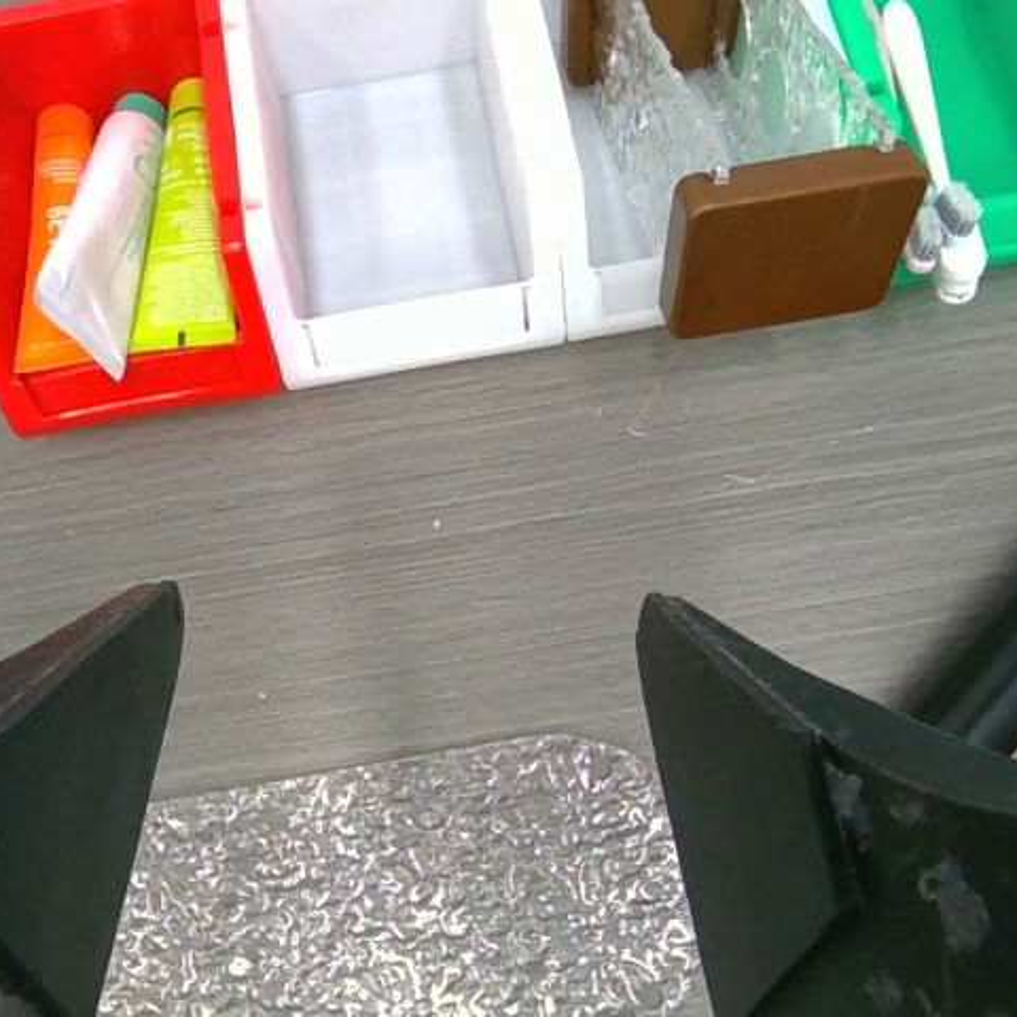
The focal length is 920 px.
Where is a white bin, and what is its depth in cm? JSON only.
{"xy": [399, 128], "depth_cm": 45.2}
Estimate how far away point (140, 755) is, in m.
0.13
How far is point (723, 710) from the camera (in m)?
0.11
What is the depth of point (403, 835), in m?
0.36
